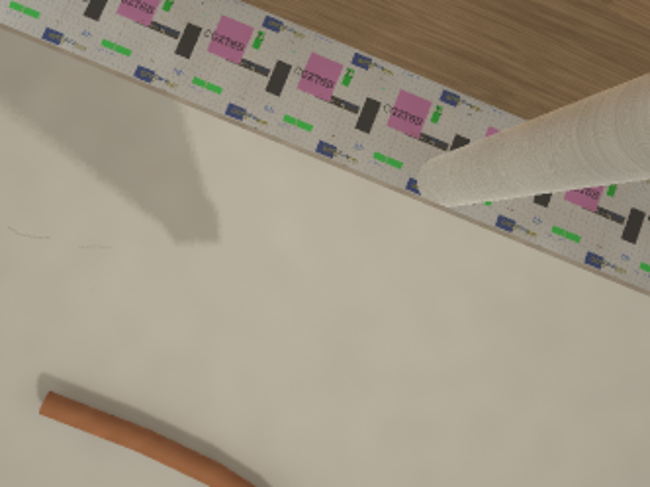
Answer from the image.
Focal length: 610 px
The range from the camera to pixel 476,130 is 110.1 cm.
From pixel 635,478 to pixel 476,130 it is 94.7 cm.
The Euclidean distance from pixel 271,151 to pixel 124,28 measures 94.2 cm.
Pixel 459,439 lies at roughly 20.4 cm from the camera.
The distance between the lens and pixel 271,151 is 19.3 cm.
